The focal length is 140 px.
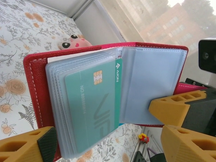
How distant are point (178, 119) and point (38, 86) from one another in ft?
0.449

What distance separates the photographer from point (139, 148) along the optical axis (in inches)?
22.77

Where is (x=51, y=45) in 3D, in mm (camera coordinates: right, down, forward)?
(-201, -124, 481)

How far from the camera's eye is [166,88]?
15.6cm

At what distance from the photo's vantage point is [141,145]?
23.85 inches

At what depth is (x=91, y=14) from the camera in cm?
80.7

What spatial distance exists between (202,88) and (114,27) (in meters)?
0.678

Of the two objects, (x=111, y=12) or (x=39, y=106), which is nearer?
(x=39, y=106)

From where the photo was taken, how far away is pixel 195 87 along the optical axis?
168 mm

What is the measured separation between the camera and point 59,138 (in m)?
0.108

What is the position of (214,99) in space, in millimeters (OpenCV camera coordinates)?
(110, 19, 142)

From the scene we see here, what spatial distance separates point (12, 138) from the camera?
72 mm

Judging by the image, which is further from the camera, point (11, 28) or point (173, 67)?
point (11, 28)

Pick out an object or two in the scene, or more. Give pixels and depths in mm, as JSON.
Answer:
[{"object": "teal credit card", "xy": [95, 106], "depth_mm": 120}]

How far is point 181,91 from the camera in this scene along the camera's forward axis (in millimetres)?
167

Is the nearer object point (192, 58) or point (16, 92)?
point (16, 92)

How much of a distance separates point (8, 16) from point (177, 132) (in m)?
0.514

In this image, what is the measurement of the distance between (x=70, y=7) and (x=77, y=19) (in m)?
0.093
